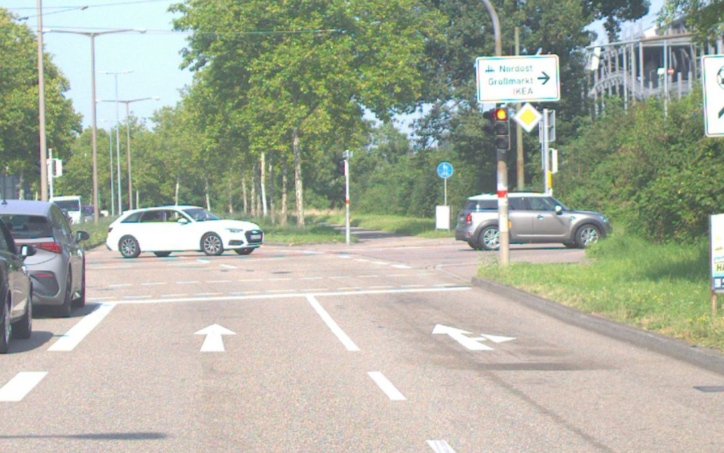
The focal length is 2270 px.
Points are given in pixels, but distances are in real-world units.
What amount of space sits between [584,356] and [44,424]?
8.55 meters

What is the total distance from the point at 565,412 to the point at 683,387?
2.83 metres

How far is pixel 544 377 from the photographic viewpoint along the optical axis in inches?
795

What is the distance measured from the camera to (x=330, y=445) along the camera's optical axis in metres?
14.5

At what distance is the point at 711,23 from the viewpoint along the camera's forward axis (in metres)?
29.1

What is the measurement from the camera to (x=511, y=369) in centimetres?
2102

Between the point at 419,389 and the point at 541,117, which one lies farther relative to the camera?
the point at 541,117

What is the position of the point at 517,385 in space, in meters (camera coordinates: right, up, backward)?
(1.32, -1.35, -19.34)

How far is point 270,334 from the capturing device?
86.9 ft

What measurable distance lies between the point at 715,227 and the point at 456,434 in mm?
27586

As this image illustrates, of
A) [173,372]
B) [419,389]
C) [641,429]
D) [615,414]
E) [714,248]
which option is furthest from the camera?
[714,248]

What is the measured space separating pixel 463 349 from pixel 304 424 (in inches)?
333

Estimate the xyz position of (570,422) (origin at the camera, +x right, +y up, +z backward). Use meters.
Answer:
(1.48, -1.38, -16.07)

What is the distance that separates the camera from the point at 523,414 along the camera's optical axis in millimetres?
16721

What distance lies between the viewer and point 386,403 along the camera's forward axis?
1745 centimetres

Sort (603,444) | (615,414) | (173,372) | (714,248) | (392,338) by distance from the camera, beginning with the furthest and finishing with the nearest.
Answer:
1. (714,248)
2. (392,338)
3. (173,372)
4. (615,414)
5. (603,444)

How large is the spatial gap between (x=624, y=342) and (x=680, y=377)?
5230 millimetres

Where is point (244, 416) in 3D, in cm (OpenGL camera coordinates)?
(-85, -137, -1638)

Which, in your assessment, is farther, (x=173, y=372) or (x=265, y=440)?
(x=173, y=372)

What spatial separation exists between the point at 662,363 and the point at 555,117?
70.3ft

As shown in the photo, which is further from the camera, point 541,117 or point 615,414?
point 541,117

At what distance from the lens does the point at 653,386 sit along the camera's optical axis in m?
19.3

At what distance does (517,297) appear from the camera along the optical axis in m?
35.1
